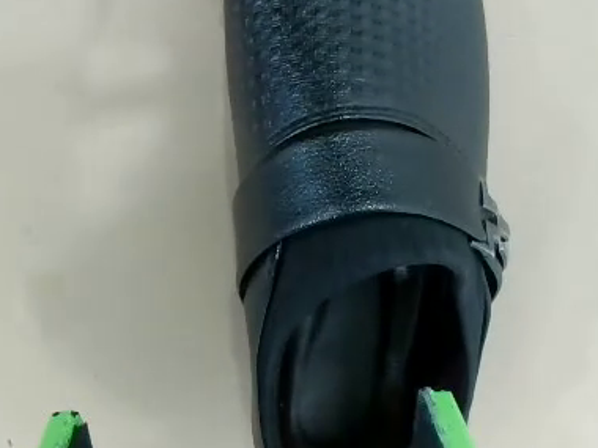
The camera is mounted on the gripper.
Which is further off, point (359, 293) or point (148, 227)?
point (148, 227)
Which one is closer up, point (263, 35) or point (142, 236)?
point (263, 35)
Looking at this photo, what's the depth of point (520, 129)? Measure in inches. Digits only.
8.6
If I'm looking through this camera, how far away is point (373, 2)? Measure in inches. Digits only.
5.9
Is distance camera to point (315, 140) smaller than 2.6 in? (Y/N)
N
